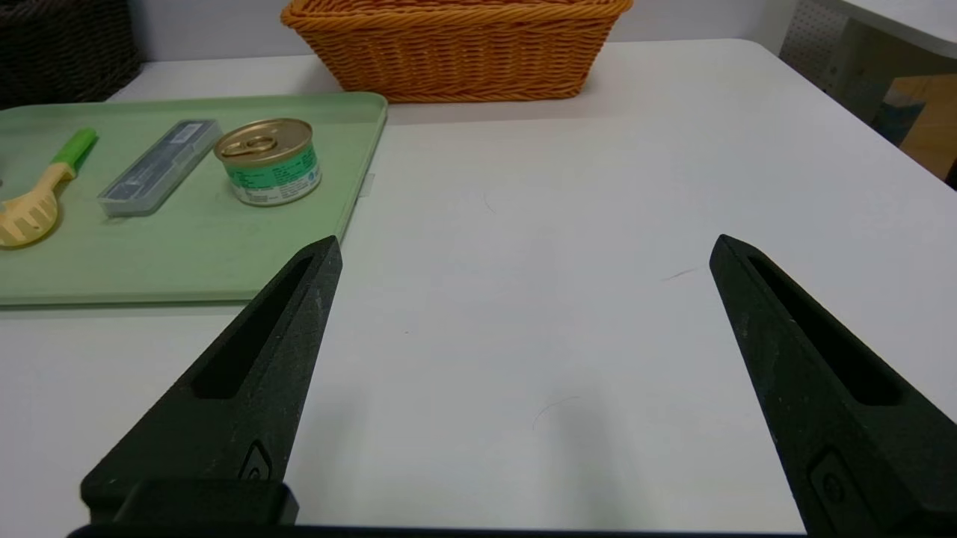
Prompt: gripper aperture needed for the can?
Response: 58 millimetres

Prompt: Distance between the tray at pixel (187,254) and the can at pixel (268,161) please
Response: 77 millimetres

